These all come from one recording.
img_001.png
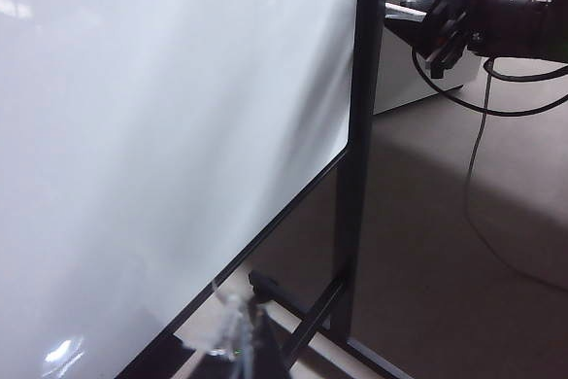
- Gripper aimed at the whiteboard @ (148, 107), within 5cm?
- no
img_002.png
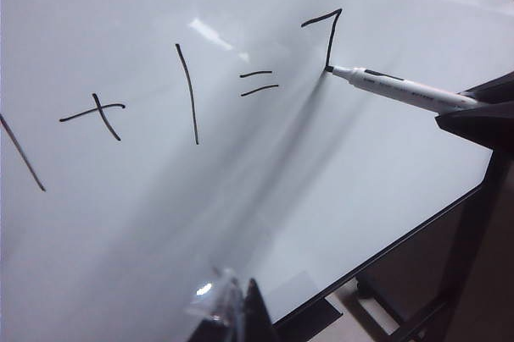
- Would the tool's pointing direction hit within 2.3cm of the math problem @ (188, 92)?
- no
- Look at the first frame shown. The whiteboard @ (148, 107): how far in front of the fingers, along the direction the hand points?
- approx. 20.1cm
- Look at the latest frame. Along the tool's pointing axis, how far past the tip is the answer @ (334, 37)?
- approx. 22.2cm
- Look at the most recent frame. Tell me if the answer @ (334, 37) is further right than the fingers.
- yes
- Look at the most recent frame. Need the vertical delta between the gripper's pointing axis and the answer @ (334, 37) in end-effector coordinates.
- up: 0.8cm
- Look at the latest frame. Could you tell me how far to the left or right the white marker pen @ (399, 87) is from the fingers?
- right: 9.0cm
